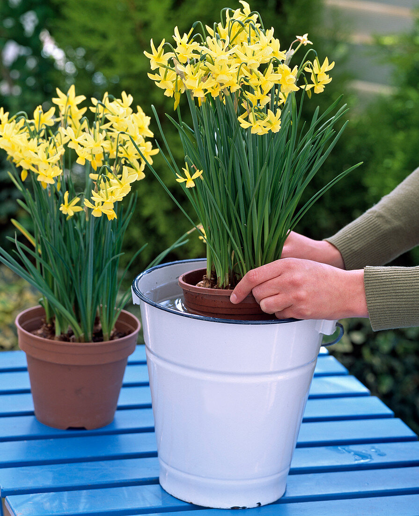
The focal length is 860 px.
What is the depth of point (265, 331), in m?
0.982
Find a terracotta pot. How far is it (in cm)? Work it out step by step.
Position in the image: (76, 372)
Opposite edges: (19, 345), (120, 389)
Size in the image = √((120 - 19)² + (389 - 345)²) = 110 px
Real size ≈ 15.0 cm
Depth = focal length · real size / size in the image = 860 · 15.0 / 110 = 117.3 cm
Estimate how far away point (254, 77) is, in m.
0.940
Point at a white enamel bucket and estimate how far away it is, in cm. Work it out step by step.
Position in the image: (223, 394)
Opposite edges: (187, 260), (253, 505)
Size in the image = √((253 - 187)² + (505 - 260)²) = 254 px
Real size ≈ 30.1 cm
Depth = focal length · real size / size in the image = 860 · 30.1 / 254 = 101.9 cm
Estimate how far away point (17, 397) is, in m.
1.277
